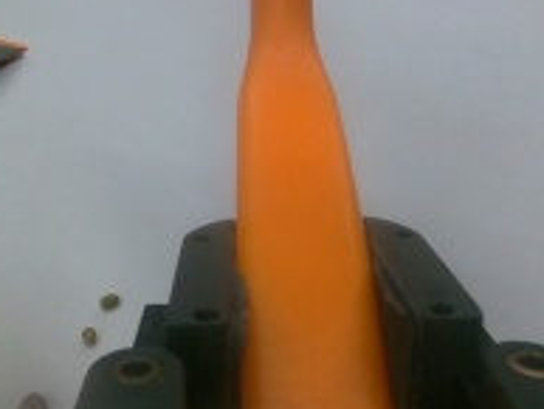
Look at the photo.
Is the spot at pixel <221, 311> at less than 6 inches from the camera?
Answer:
yes
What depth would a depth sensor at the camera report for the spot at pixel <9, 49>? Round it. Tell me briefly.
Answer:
11 inches.
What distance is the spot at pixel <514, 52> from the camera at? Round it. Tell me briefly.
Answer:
Looks like 11 inches.
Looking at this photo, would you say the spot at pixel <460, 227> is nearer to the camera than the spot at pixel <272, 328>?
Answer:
no
